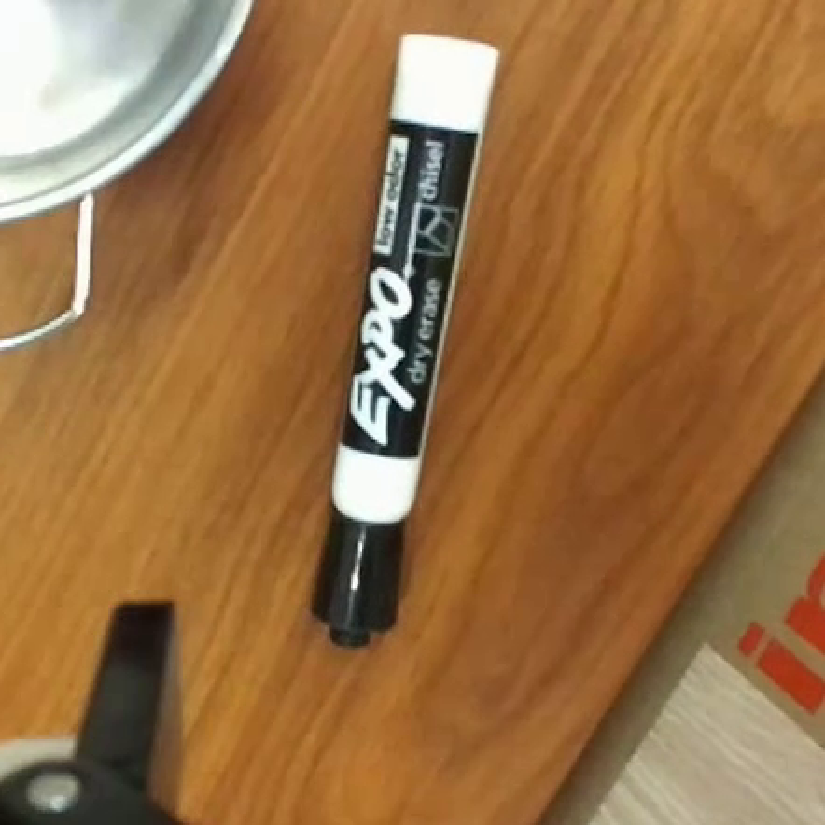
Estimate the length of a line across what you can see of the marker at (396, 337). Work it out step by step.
True size: about 12.0 cm
Edges: (341, 644), (451, 40)
Size in pixels = sqrt((451 - 341)^2 + (644 - 40)^2) = 614 px
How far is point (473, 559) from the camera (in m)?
0.293
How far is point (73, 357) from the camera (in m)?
0.270
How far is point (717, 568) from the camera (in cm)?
30.0
